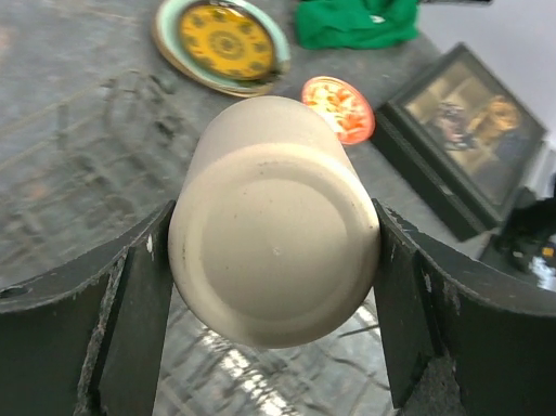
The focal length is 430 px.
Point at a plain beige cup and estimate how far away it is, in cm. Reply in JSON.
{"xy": [274, 228], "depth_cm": 11.6}
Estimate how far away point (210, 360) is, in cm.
42.4
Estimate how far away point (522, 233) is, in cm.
72.6
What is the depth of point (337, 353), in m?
0.487
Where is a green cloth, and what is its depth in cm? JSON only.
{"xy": [341, 14], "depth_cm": 76.9}
